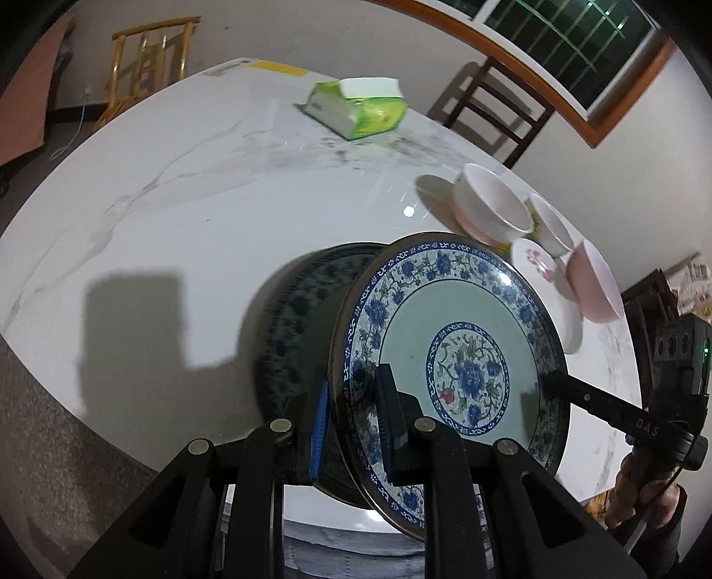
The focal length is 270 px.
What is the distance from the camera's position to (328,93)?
11.46 inches

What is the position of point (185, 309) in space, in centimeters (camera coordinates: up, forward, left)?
(-0.5, 16.5, 11.8)

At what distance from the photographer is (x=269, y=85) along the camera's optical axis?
361 millimetres

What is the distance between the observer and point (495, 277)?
0.191 metres

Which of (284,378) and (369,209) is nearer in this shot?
(284,378)

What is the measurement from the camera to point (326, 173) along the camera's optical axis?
280mm

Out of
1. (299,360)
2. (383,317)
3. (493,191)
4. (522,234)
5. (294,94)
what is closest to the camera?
(383,317)

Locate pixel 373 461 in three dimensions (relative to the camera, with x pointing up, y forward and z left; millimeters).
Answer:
(-68, 103, -8)

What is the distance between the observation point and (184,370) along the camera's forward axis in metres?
0.148

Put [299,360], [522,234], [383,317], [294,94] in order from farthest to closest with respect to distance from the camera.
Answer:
[294,94] → [522,234] → [299,360] → [383,317]

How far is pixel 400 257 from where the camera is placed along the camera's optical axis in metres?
0.154

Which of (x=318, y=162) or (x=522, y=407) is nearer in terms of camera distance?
(x=522, y=407)

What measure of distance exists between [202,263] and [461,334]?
0.192 m

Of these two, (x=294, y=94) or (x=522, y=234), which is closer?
(x=522, y=234)

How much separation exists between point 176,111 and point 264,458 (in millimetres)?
439

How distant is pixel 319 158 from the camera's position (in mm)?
290

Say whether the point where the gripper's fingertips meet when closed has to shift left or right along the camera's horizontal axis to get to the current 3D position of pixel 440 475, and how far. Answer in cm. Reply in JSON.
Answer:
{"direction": "right", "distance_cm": 2.1}

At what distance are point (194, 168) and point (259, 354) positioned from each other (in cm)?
20.7

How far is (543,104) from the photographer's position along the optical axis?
66.7cm

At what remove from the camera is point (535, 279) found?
336 mm

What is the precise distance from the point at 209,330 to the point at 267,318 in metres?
0.042

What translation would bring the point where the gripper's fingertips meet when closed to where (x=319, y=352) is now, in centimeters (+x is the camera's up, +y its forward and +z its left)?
(0.3, 4.0, 2.2)

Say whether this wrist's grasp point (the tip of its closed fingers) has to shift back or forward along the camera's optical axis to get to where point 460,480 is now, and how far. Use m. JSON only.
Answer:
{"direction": "back", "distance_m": 0.078}

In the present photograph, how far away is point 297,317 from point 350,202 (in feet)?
0.495

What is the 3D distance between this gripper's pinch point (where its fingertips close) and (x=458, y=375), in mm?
68

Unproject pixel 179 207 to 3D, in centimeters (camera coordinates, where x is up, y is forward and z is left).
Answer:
(8.5, 19.8, 15.7)

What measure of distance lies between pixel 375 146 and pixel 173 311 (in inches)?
13.22
